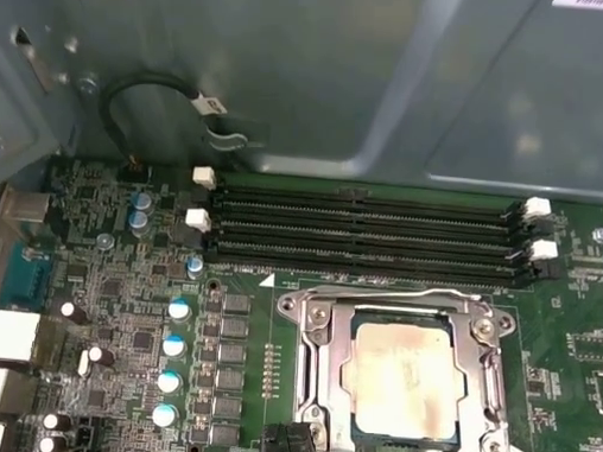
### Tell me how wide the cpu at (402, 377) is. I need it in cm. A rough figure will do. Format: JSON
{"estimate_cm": 5}

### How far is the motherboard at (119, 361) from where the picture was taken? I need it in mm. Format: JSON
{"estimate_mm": 188}

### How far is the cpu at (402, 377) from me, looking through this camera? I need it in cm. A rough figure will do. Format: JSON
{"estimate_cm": 18}

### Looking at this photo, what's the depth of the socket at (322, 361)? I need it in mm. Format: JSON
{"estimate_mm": 186}

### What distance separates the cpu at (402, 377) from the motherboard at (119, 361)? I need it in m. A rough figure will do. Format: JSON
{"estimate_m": 0.11}

